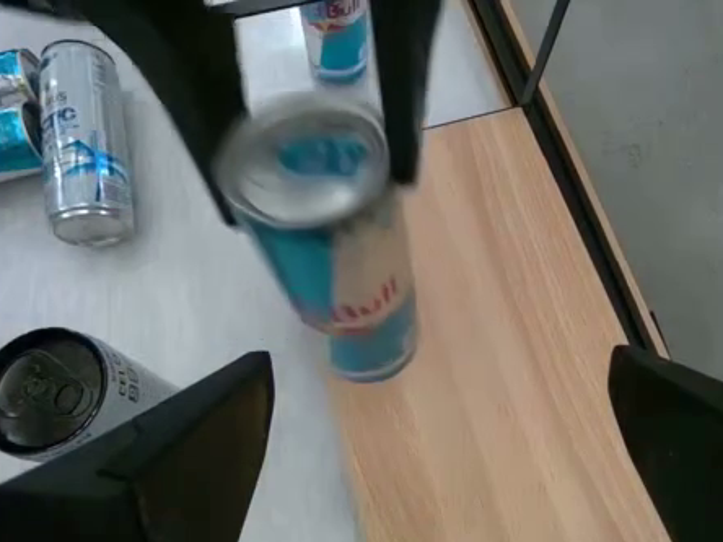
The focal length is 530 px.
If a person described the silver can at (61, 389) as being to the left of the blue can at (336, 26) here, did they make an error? no
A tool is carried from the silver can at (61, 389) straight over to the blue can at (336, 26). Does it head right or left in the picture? right
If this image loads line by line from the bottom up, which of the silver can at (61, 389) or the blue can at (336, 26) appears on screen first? the silver can
